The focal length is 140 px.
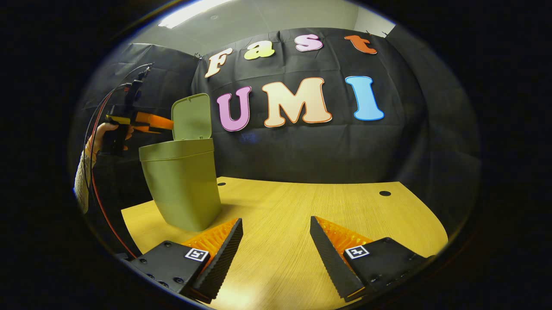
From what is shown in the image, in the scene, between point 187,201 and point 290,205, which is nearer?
point 187,201

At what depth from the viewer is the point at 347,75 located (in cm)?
55.4

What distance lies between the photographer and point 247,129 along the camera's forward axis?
82.7 centimetres

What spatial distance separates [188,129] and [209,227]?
410mm

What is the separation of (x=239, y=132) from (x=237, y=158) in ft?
0.65

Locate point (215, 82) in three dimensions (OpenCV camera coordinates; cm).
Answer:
(-49.3, -70.4, 85.4)

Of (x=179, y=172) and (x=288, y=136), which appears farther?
(x=288, y=136)

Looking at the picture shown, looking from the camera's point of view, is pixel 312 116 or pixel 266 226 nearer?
pixel 266 226

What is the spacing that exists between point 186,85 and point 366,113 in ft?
4.52

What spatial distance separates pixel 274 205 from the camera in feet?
1.74

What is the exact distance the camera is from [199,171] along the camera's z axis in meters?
0.34

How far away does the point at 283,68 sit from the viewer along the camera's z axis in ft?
2.22

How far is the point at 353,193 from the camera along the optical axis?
0.55 meters

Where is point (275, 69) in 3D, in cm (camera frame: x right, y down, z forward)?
(-0.9, -65.7, 69.2)

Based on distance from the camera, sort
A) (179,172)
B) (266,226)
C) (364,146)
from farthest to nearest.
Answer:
(364,146)
(266,226)
(179,172)

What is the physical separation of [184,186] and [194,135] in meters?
0.26

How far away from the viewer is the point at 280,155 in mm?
782

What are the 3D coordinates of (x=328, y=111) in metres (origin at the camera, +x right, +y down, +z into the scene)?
(0.271, -0.287, 0.640)

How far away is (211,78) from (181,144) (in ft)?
3.28

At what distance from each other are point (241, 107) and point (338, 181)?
0.77 meters

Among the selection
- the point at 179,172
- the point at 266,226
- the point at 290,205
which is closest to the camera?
the point at 179,172

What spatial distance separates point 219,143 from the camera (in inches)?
36.53

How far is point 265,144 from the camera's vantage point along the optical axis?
802 millimetres
